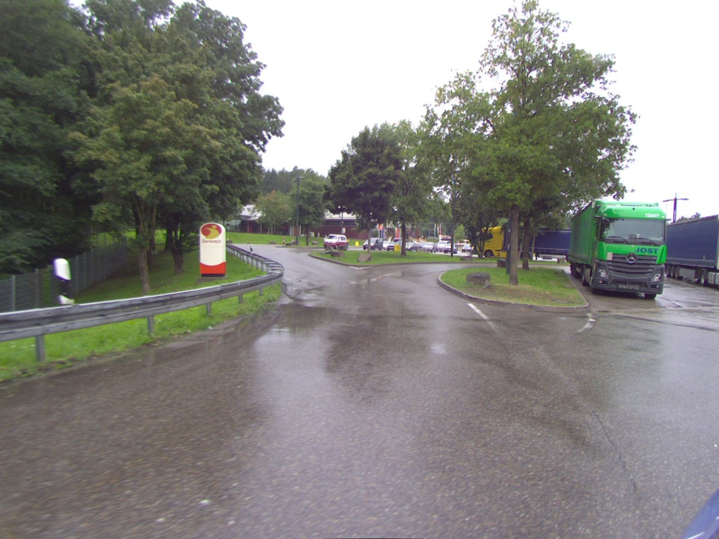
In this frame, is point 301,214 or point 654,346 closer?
point 654,346

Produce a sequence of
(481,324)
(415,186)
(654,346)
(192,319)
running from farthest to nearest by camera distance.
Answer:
1. (415,186)
2. (481,324)
3. (192,319)
4. (654,346)

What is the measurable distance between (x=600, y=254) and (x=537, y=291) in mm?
4026

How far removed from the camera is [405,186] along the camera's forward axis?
1735 inches

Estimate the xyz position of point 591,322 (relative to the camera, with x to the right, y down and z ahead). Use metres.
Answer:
(5.44, 1.20, 10.28)

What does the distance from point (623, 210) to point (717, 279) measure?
477 inches

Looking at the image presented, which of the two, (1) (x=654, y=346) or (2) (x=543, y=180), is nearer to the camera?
(1) (x=654, y=346)

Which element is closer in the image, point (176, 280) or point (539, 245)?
point (176, 280)

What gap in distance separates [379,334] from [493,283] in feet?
31.6

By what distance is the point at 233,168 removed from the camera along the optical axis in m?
24.2

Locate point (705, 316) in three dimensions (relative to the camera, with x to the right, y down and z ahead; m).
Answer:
(9.51, 1.25, 11.93)

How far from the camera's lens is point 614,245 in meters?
17.1

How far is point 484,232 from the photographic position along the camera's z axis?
49690mm

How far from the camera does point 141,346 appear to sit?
6.90 meters

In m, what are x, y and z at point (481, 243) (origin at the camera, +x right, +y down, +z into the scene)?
(14.03, -2.93, 50.86)

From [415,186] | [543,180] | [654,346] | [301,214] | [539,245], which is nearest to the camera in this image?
[654,346]

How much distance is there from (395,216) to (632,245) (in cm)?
2593

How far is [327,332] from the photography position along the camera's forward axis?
27.6ft

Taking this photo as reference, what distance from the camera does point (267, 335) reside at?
8.10 metres

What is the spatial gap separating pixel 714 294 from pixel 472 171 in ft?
42.7

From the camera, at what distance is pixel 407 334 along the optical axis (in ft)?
27.4

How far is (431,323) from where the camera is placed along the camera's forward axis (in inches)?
384

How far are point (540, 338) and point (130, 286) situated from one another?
22.5 metres
